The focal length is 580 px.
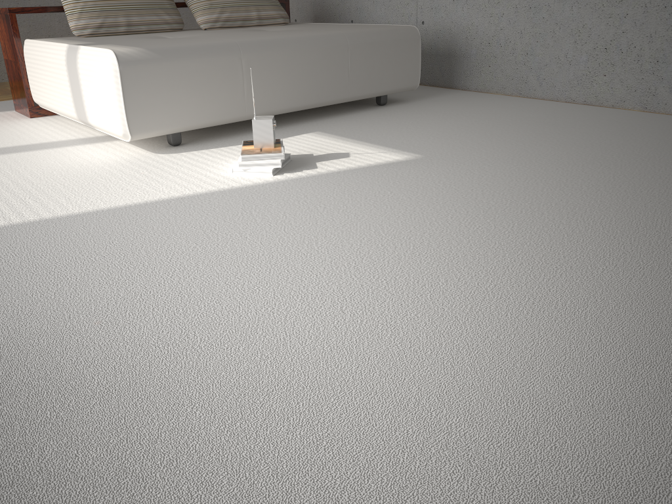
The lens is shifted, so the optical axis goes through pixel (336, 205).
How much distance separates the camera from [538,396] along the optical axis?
1103 mm

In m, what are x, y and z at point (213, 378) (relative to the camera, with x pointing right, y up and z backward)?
(-0.25, -0.35, -1.18)

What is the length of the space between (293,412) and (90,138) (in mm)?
2706

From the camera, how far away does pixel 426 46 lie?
187 inches

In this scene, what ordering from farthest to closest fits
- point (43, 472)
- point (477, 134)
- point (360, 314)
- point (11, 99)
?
point (11, 99) > point (477, 134) > point (360, 314) > point (43, 472)

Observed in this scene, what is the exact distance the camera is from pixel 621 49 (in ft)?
11.9

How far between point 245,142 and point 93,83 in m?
0.89

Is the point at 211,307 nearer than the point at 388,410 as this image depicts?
No

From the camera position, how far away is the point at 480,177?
2.41 metres

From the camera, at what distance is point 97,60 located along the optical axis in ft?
9.29

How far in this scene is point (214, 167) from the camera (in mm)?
2669

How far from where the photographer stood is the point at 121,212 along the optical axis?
214 cm

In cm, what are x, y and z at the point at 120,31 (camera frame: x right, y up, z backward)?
(-145, 117, -389)

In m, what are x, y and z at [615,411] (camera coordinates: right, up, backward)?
(0.51, -0.38, -1.06)

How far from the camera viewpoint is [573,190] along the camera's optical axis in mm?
2221

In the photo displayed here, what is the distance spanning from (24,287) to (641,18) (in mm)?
3550

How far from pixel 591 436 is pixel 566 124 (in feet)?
8.59

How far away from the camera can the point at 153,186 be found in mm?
2430

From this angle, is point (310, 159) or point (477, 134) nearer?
point (310, 159)

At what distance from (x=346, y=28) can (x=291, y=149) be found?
53.2 inches

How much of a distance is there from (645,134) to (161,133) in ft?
8.23

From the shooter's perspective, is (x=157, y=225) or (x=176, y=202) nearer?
(x=157, y=225)

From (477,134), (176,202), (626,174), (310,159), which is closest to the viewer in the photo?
(176,202)
